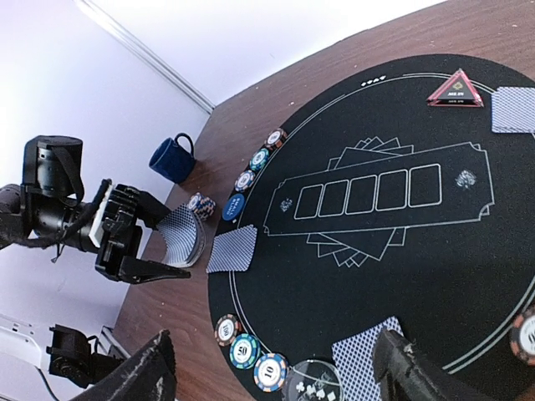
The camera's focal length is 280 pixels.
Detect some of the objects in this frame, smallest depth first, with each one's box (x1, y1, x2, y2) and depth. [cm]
- playing card: [332, 317, 403, 401]; 20.5 cm
- poker chip: [282, 359, 344, 401]; 21.1 cm
- poker chip: [253, 353, 288, 393]; 24.0 cm
- red triangular box: [427, 69, 483, 107]; 26.0 cm
- black poker mat: [209, 54, 535, 400]; 27.1 cm
- poker chip: [230, 333, 261, 369]; 27.3 cm
- poker chip: [215, 314, 242, 347]; 30.7 cm
- playing card: [206, 225, 257, 273]; 38.9 cm
- poker chip: [222, 194, 245, 221]; 44.2 cm
- poker chip: [264, 129, 288, 151]; 45.5 cm
- poker chip: [235, 170, 255, 192]; 45.6 cm
- poker chip: [249, 149, 269, 172]; 46.4 cm
- blue mug: [149, 133, 196, 184]; 62.9 cm

